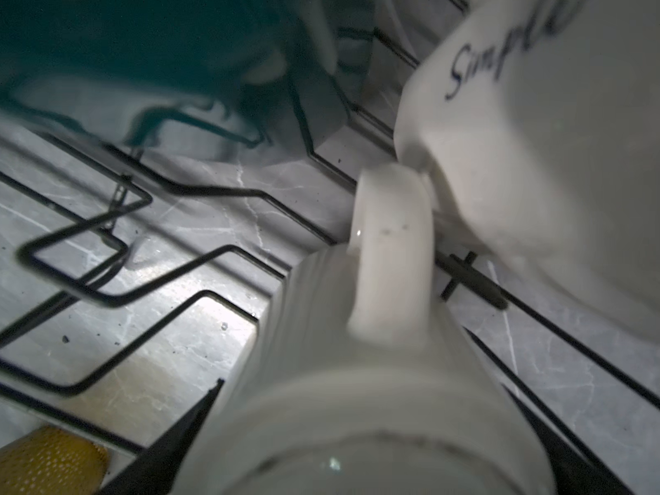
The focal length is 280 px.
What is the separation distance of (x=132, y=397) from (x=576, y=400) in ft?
0.90

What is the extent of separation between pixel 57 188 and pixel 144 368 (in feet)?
0.34

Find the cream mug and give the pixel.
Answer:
(371, 376)

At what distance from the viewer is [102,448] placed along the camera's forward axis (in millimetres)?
191

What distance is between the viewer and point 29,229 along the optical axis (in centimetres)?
16.2

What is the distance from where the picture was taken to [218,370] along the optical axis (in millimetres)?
175

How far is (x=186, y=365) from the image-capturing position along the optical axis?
0.18 m

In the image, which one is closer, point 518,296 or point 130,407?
point 518,296

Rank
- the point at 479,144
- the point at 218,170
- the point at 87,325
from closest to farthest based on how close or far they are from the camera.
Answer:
1. the point at 479,144
2. the point at 218,170
3. the point at 87,325

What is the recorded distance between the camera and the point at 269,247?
0.15 meters

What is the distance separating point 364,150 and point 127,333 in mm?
165

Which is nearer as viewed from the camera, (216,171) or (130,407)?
(216,171)

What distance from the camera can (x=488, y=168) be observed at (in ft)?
0.16

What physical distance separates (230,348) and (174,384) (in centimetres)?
4.2

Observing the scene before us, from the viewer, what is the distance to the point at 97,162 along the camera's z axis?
0.492ft

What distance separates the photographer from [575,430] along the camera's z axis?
0.17 meters

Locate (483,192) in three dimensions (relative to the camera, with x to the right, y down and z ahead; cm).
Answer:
(3.1, -1.0, 5.3)

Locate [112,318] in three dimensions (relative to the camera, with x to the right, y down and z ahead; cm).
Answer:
(-12.1, 3.7, 17.1)
